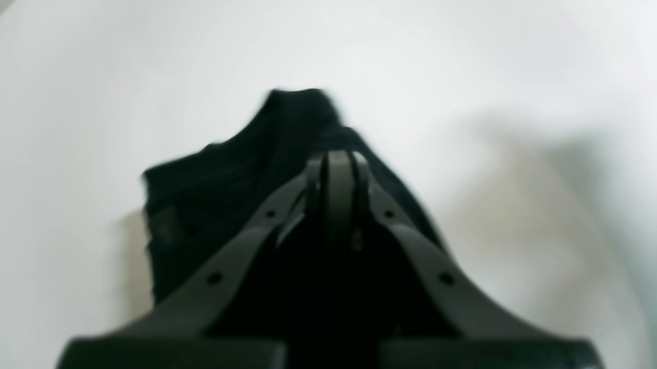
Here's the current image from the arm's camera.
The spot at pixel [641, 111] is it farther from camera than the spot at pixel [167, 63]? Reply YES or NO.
NO.
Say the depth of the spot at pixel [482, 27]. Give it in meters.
0.216
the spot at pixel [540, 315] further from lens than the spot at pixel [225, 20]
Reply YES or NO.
NO.
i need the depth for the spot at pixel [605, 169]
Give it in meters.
0.169
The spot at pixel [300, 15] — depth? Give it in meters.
0.245
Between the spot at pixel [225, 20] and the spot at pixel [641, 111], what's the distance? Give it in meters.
0.326
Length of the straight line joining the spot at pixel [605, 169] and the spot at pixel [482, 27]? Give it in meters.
0.134
